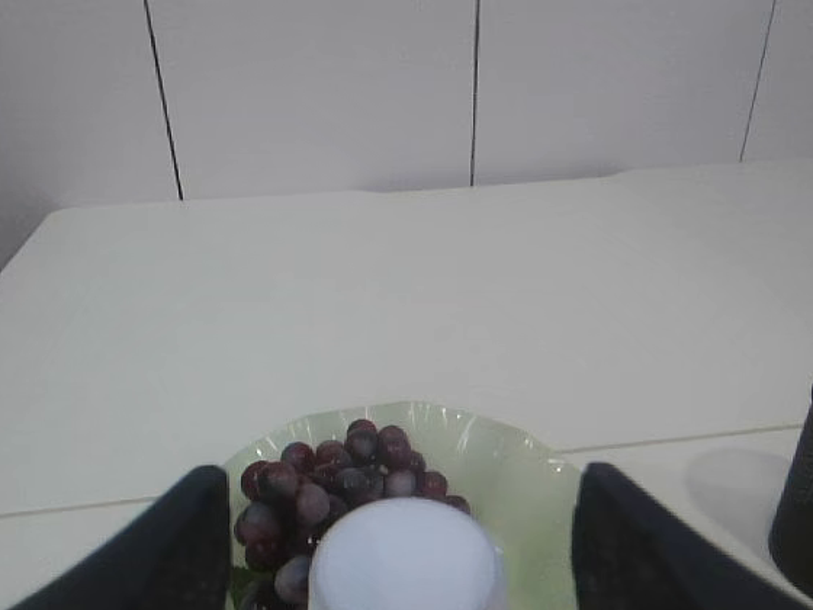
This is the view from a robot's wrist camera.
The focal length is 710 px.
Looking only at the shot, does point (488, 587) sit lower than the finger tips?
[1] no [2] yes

2

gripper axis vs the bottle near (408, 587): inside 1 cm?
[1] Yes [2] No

2

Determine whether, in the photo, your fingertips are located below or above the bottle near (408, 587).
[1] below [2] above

2

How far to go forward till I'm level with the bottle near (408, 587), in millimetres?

11 mm.

